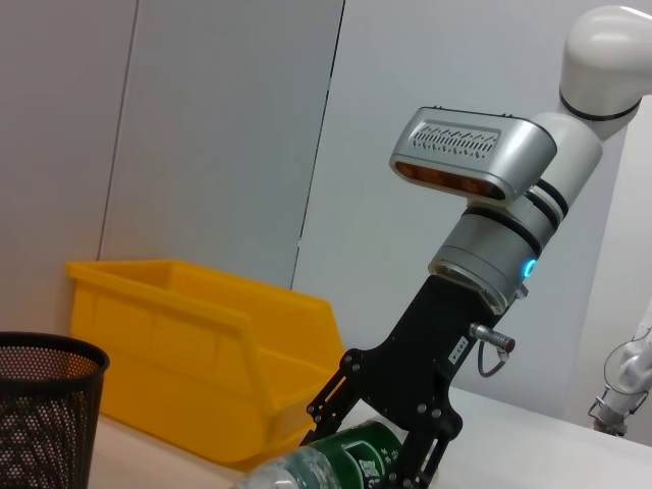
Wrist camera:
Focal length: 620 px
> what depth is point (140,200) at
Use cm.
58.7
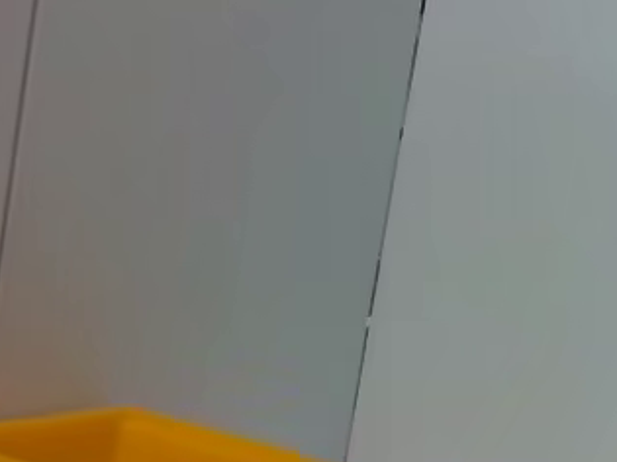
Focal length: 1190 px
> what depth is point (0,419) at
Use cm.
55.6
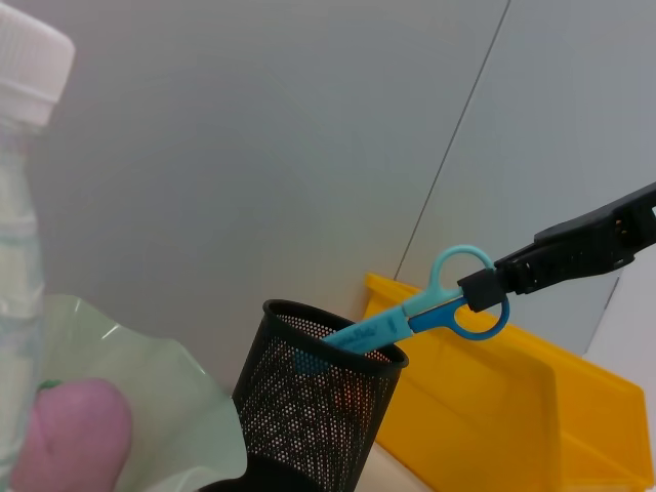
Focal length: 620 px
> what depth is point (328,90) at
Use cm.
45.1
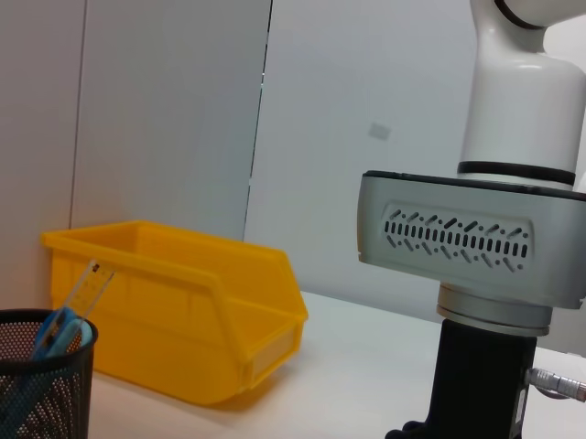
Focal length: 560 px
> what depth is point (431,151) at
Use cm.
81.2
